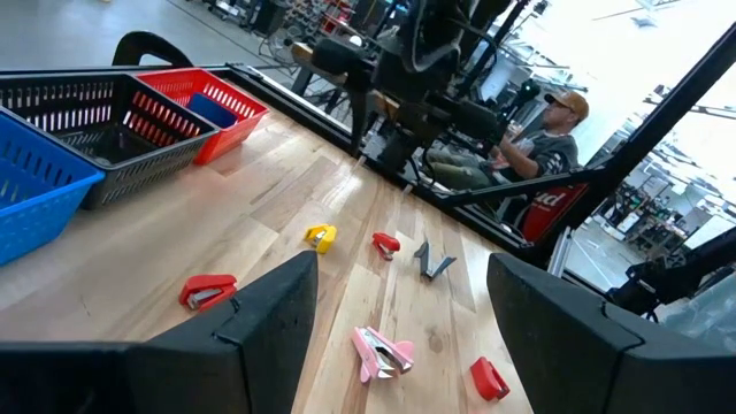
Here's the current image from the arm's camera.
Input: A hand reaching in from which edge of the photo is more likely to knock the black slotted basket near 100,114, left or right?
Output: Left.
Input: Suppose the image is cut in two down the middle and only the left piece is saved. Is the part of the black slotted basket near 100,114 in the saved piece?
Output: Yes.
